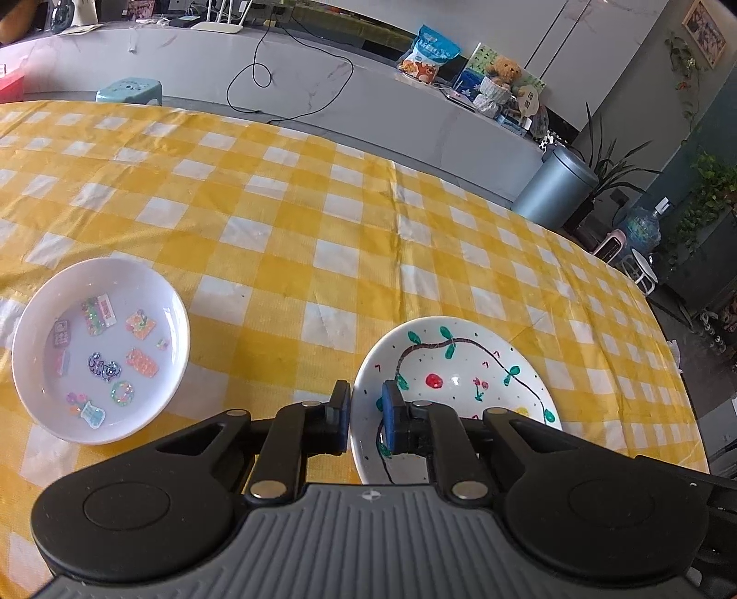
(1) What depth would a depth sensor at the camera report for point (212, 128)? Tell me briefly.
Solution: Depth: 26.6cm.
(2) What's the 3D distance point (332, 473) to point (212, 128)? Tell me briefly.
Solution: Straight line: 30.2cm.
(3) Say the depth of point (465, 260). Tell me briefly.
Solution: Around 28.1cm.
(4) the camera and point (318, 16) less than 200cm apart? Return a boolean.
Solution: True
(5) Report the point-to-point distance between point (318, 16) and point (469, 83). Tell me briefly.
Solution: That's roughly 71.1cm.
(6) What's the distance between point (379, 174) and point (392, 374)? Tell me briefly.
Solution: About 21.5cm, straight-line.
(7) how far behind point (379, 174), depth-wise, is point (469, 83)? Tell me briefly.
Solution: Roughly 91.8cm farther from the camera.
